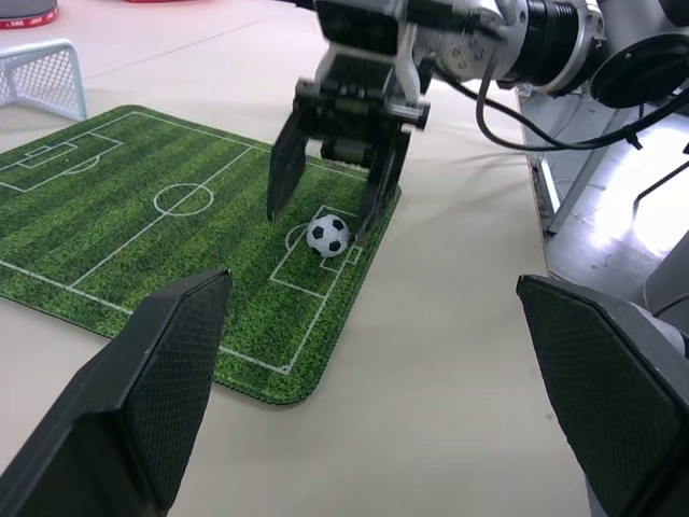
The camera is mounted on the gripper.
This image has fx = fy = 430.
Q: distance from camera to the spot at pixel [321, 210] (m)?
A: It's about 0.255 m away.
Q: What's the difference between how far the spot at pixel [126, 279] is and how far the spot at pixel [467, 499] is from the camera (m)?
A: The spot at pixel [126, 279] is farther by 0.055 m.
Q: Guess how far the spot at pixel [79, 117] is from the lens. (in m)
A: About 0.306 m.
